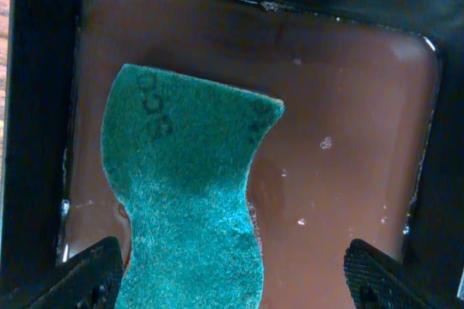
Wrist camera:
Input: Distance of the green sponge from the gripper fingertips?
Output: The green sponge is located 50mm from the end effector's fingertips.
